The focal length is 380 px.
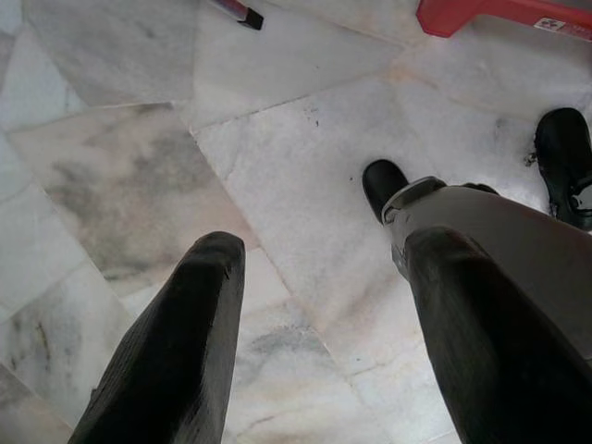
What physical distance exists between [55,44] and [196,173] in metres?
0.319

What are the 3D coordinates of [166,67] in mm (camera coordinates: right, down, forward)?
(-226, -255, 606)

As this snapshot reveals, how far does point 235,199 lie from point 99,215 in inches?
10.07

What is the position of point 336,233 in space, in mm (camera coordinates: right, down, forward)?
(54, 18, 641)

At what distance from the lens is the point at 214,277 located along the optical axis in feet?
0.239

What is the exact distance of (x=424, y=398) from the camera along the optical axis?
686 millimetres

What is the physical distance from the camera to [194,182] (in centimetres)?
64.2

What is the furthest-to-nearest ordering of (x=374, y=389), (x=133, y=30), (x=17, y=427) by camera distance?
(x=17, y=427), (x=374, y=389), (x=133, y=30)

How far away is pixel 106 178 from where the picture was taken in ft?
2.146

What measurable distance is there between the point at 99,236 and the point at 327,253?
419 millimetres

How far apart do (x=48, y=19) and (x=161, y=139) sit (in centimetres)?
26.8

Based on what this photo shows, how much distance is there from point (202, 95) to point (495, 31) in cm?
46.3

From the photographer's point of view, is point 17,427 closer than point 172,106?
No

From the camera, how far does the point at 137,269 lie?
0.685m

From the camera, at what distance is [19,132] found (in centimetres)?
65.5

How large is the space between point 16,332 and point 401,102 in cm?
86.1

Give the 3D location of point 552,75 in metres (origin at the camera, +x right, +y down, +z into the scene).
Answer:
(0.375, -0.224, 0.568)

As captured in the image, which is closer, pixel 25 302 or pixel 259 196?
pixel 259 196

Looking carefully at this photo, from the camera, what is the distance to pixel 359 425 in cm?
71.0

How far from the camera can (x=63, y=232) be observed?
2.250 ft

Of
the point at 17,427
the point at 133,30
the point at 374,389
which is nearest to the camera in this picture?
the point at 133,30

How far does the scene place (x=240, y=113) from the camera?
2.005 feet
